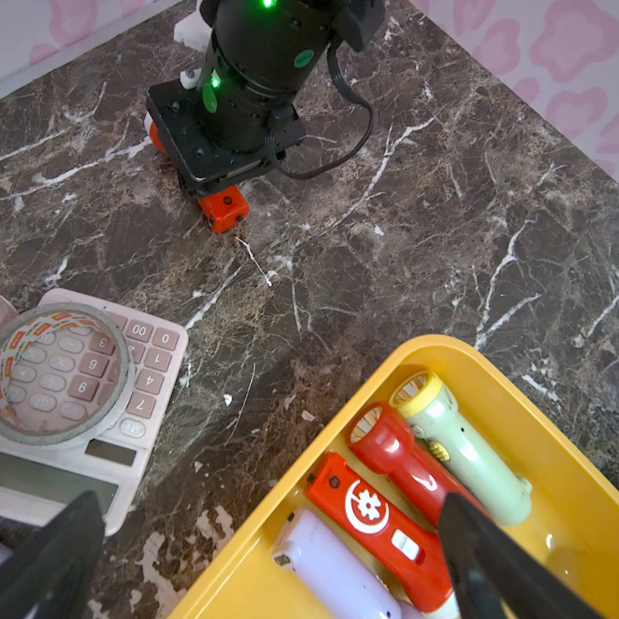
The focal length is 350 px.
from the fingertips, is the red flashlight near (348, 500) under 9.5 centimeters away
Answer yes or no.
No.
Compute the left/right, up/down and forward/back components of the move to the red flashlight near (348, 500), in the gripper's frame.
5.5 centimeters right, then 13.5 centimeters down, then 10.1 centimeters forward.
